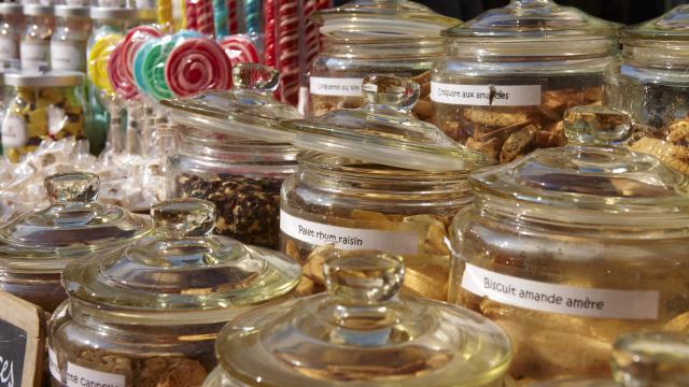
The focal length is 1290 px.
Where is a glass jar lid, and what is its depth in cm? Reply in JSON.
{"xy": [181, 270], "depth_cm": 78.6}
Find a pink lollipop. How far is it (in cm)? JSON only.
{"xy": [197, 67], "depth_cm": 145.0}
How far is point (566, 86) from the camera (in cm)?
98.5
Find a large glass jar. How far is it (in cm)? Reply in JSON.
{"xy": [377, 186], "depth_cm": 89.7}
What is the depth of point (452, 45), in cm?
103.3
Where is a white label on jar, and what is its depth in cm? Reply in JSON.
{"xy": [559, 296], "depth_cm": 75.3}
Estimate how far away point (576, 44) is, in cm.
98.4
